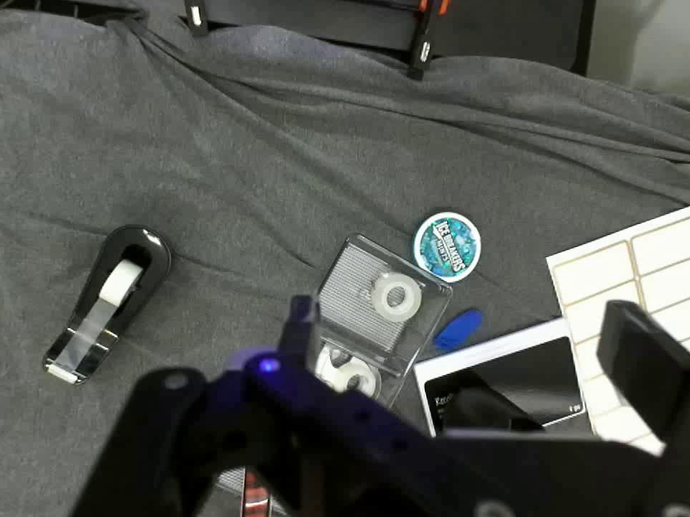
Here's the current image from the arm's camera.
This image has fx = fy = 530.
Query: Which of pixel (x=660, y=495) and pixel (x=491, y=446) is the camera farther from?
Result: pixel (x=491, y=446)
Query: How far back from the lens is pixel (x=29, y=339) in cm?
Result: 55.1 centimeters
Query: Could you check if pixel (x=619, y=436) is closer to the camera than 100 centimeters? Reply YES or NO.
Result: YES
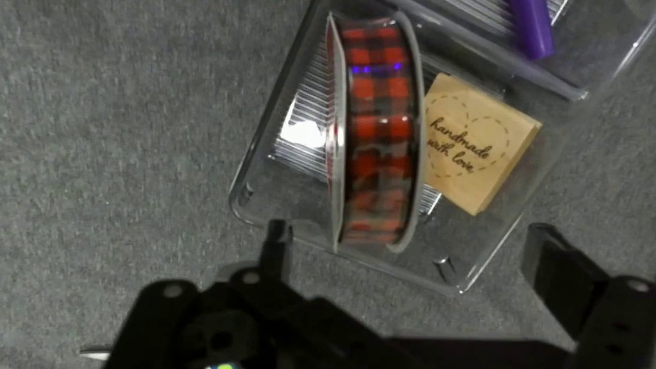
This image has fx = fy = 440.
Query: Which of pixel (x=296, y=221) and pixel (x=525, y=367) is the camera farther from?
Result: pixel (x=296, y=221)
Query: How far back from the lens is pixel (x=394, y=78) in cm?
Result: 13.1 centimeters
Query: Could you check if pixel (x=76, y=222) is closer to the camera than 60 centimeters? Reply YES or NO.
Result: YES
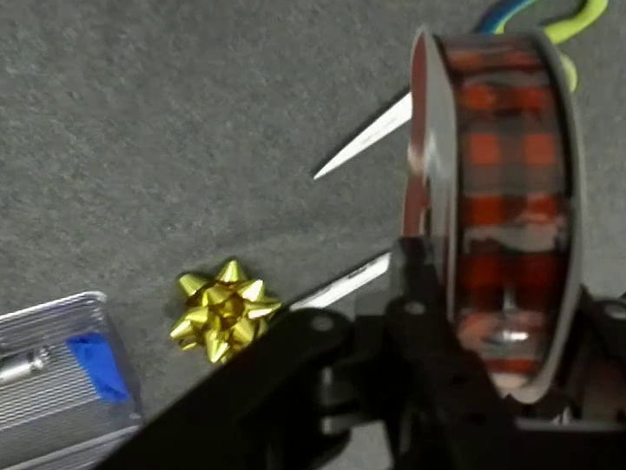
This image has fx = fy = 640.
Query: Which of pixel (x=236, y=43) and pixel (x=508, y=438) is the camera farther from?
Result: pixel (x=236, y=43)
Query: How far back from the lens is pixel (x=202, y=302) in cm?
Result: 41.1 centimeters
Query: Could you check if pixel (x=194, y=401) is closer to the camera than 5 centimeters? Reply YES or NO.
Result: NO
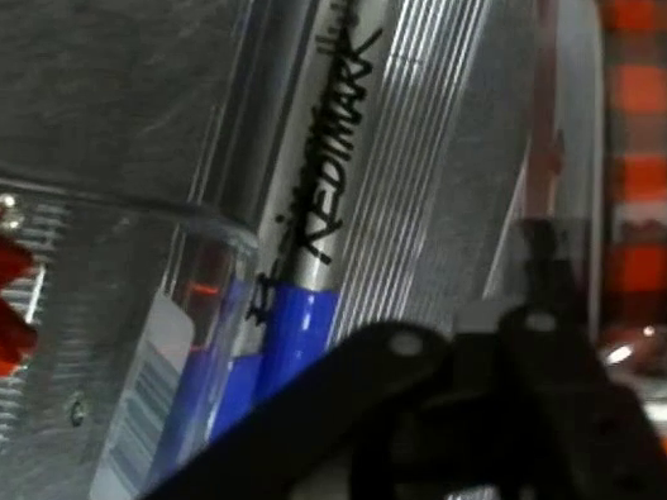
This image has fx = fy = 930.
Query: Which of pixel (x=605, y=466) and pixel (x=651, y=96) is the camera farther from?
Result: pixel (x=651, y=96)
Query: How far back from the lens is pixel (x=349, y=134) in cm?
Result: 25.6 centimeters
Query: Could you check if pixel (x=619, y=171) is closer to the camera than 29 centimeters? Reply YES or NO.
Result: YES
